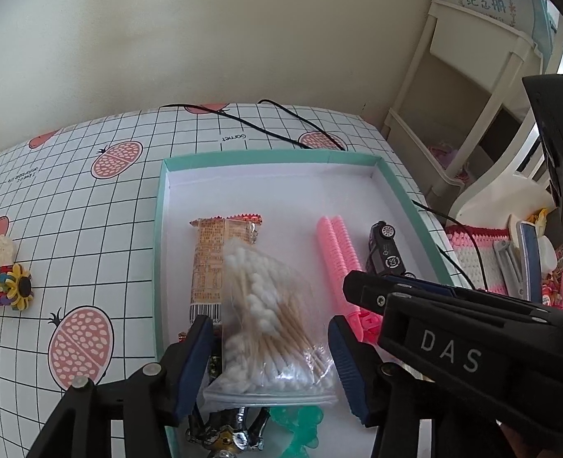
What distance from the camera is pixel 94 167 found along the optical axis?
0.768ft

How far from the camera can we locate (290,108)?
0.368 metres

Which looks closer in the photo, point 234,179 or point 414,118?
point 234,179

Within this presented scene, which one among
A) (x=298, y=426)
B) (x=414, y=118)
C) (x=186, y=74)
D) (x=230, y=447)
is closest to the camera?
(x=230, y=447)

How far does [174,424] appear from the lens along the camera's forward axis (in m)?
0.054

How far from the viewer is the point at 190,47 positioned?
0.316m

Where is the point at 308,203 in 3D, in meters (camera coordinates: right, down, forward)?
(0.026, -0.025, 0.240)

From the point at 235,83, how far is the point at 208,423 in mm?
462

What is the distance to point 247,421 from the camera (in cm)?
11.3

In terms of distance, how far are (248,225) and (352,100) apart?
401mm

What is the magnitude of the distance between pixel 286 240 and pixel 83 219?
19.6 centimetres

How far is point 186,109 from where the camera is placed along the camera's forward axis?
1.067ft

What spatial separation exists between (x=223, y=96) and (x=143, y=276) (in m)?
0.359

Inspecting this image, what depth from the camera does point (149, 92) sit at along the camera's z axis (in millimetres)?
356

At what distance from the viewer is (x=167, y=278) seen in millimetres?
171

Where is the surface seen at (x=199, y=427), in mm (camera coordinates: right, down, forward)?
(-44, 106, 101)

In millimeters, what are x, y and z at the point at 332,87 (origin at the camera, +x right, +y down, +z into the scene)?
(98, -271, 423)

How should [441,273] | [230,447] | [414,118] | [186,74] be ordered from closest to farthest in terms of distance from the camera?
1. [230,447]
2. [441,273]
3. [186,74]
4. [414,118]

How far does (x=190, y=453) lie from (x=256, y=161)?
9.70 inches

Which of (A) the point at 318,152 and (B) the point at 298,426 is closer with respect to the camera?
(B) the point at 298,426

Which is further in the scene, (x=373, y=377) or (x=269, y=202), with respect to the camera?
(x=269, y=202)

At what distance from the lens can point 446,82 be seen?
38.0 cm

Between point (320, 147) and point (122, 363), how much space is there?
1.020ft
